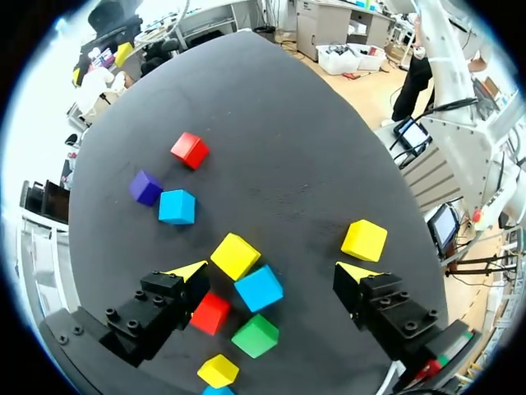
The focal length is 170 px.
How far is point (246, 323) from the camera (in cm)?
14.1
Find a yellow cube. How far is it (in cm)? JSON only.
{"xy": [236, 256], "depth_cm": 14.0}
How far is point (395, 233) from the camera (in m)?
0.158
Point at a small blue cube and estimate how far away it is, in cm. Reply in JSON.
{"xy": [259, 288], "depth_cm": 13.1}
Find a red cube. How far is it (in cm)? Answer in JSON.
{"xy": [211, 313], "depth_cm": 12.8}
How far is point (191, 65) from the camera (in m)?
0.289
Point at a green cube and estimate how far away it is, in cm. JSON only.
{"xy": [256, 336], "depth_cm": 11.9}
